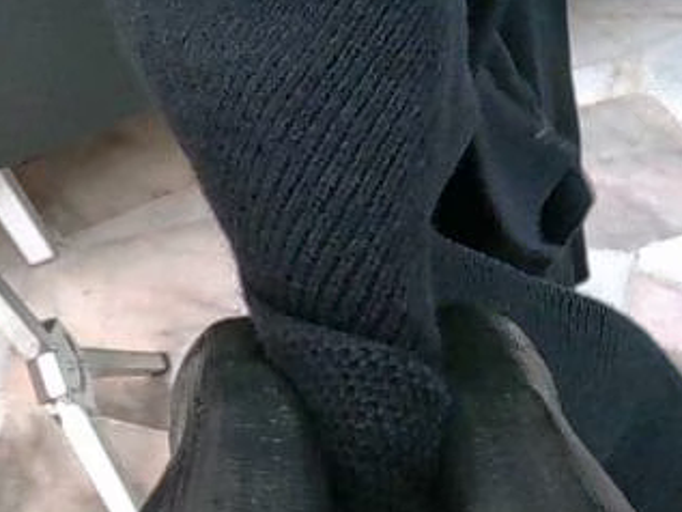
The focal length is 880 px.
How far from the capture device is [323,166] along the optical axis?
0.247 ft

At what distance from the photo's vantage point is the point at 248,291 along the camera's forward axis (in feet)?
0.26

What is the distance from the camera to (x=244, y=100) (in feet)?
0.26

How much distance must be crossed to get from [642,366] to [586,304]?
1.3 cm

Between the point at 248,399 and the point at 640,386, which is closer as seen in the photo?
the point at 248,399

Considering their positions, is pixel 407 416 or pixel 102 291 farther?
pixel 102 291

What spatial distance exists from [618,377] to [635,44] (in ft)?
3.75

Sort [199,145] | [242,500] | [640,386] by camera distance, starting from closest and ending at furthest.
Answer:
[242,500], [199,145], [640,386]

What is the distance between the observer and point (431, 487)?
7.1cm

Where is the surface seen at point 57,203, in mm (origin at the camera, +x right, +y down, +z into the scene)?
(-400, -74, 1212)

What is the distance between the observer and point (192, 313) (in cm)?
101.9

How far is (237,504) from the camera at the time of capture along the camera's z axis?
6.0 centimetres

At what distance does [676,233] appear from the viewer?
3.121 feet

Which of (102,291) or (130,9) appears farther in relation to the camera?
(102,291)

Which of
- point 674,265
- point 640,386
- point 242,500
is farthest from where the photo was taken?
point 674,265

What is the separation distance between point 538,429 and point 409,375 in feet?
0.04

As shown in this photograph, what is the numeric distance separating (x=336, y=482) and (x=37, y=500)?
2.970 ft

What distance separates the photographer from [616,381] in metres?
0.12

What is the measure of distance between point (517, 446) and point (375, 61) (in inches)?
1.36

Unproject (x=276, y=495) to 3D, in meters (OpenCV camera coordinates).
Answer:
(-0.005, 0.017, 0.061)

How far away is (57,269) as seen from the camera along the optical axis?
3.671 ft

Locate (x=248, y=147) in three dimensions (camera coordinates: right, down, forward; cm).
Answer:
(-0.8, -1.0, 7.7)
